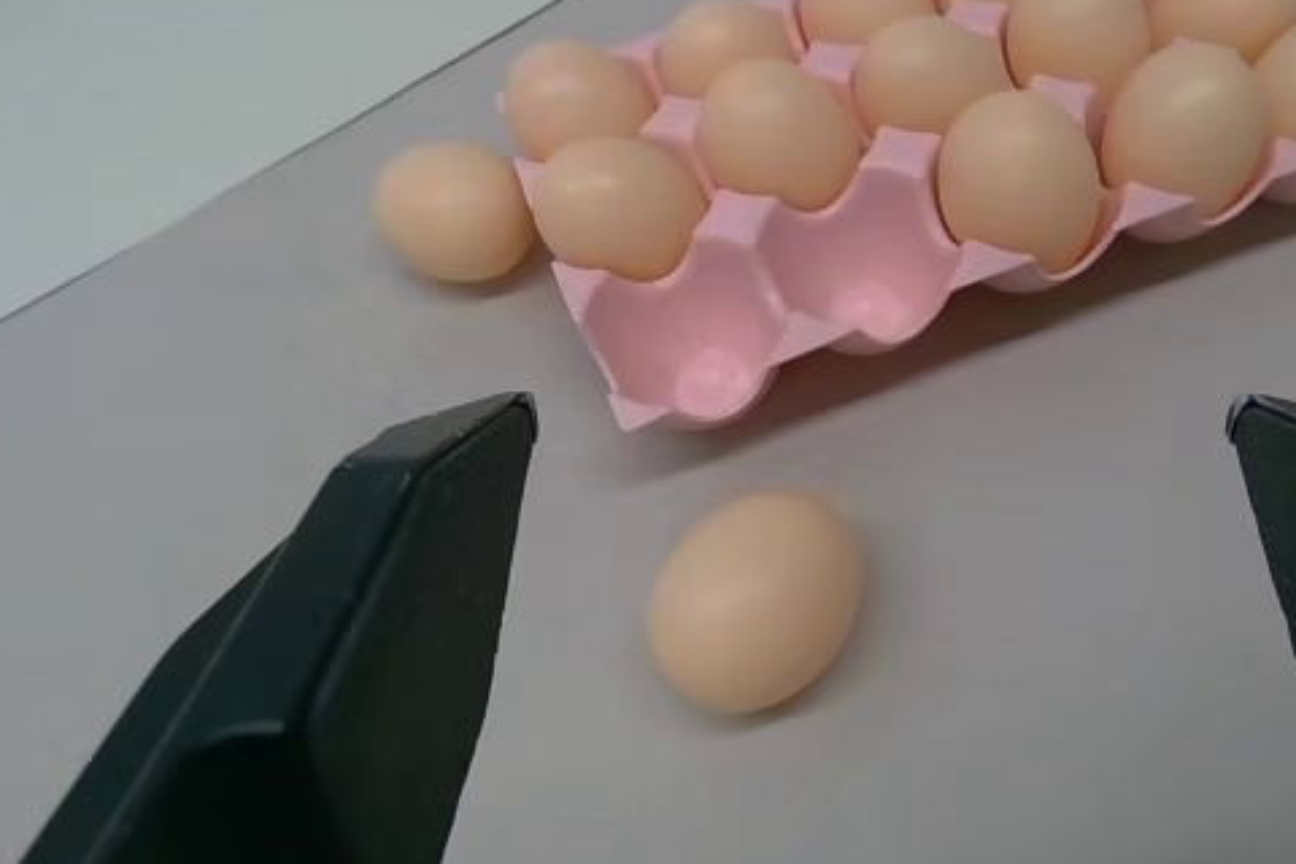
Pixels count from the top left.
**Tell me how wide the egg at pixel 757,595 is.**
Around 1.5 in.

